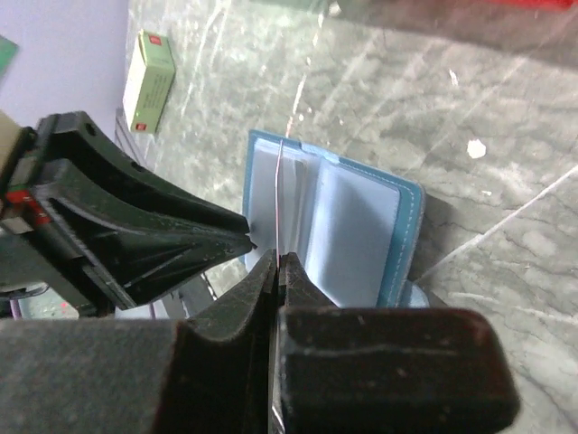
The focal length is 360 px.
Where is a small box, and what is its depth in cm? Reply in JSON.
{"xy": [151, 71], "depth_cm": 38.6}
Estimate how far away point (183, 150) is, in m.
0.391
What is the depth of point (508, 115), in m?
0.123
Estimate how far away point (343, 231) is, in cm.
17.4
